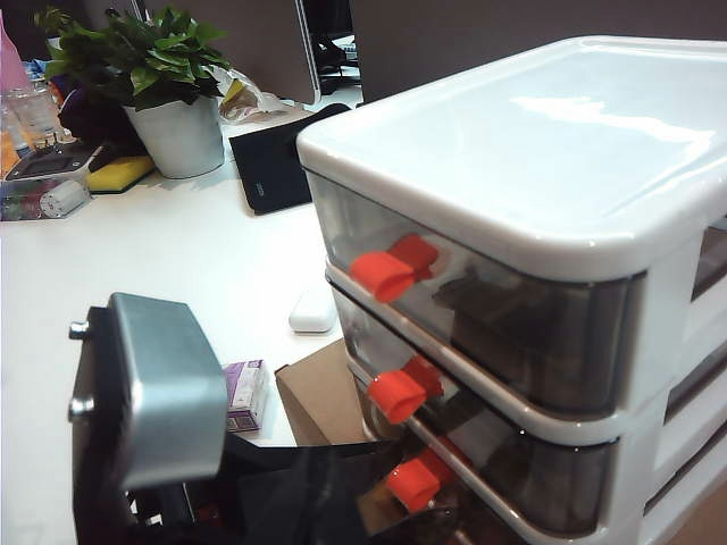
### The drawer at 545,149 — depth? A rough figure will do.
15 cm or so.

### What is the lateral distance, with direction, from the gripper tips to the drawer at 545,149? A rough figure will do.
From here, 6 cm to the right.

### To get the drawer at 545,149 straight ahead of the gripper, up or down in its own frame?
It's up in the gripper's frame.

